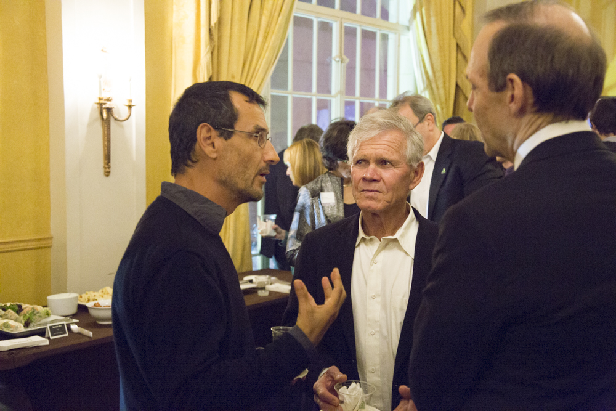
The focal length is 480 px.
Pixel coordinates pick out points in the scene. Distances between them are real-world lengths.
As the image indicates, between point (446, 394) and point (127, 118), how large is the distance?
2944 millimetres

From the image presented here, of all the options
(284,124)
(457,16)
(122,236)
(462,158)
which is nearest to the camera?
(462,158)

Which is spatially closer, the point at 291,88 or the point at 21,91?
the point at 21,91

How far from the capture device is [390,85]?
5.88m

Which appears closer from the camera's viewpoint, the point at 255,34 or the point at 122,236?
the point at 122,236

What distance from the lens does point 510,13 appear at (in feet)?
2.96

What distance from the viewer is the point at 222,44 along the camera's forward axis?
3.84 meters

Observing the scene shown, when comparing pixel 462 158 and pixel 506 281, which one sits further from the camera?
pixel 462 158

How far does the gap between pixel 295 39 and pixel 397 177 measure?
3.55 metres

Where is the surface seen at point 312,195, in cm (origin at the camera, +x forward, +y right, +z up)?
(311, 3, 7)

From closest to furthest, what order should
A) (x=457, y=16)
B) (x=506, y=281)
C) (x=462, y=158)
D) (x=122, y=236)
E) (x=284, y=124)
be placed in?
(x=506, y=281), (x=462, y=158), (x=122, y=236), (x=284, y=124), (x=457, y=16)

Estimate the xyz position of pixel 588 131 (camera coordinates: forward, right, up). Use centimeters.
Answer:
(89, 52, 14)

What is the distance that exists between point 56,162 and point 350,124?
194 cm

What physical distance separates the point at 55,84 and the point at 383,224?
249 centimetres

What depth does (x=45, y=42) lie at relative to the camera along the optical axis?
3076 mm

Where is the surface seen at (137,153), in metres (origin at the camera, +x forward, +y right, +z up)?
(3.39, -1.21, 0.37)

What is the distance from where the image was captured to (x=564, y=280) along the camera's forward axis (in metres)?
0.82

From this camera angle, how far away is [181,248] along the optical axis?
105 cm

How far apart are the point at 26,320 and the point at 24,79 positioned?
1.60 metres

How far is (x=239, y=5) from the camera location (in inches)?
154

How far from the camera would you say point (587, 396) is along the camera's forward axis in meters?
0.87

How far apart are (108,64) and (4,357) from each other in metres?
2.03

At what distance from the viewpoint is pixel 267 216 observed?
10.4 ft
